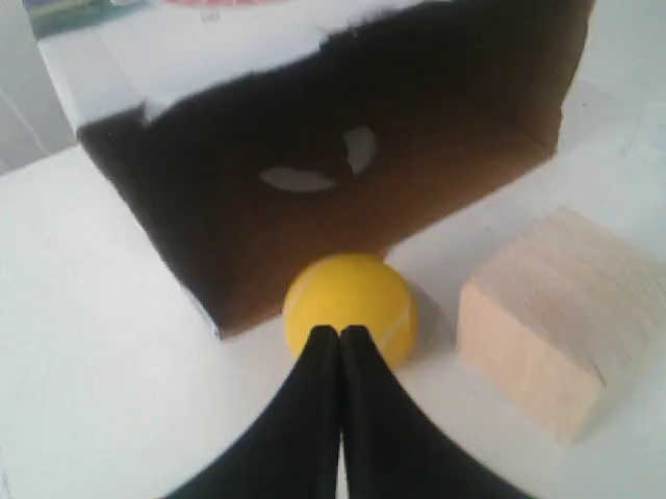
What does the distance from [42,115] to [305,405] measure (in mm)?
472

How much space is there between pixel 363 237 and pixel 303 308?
0.321 ft

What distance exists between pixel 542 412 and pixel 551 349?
43mm

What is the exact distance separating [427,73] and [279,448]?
0.38 m

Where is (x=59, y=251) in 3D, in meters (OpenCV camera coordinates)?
(-0.174, 0.016, 0.332)

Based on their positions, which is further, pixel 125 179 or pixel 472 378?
pixel 472 378

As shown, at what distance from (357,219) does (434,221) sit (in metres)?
0.04

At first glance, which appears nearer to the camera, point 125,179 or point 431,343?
point 125,179

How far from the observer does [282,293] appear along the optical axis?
0.903 feet

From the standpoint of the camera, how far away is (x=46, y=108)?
1.506 ft

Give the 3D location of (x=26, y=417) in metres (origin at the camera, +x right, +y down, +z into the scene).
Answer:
(-0.147, 0.092, 0.249)

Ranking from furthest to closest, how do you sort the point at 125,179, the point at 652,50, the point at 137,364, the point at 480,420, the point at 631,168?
the point at 652,50, the point at 631,168, the point at 137,364, the point at 480,420, the point at 125,179

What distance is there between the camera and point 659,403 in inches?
8.41

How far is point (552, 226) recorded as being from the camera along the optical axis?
21.0 centimetres

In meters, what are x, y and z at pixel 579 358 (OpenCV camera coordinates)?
(0.081, 0.043, 0.169)

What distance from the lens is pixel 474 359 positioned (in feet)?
0.74

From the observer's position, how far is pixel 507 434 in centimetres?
21.4

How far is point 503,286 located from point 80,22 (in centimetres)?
21.6

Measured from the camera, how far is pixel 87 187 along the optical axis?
37.6cm

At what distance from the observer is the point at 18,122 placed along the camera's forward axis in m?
0.45

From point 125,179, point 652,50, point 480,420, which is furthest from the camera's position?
point 652,50

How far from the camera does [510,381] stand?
0.21m
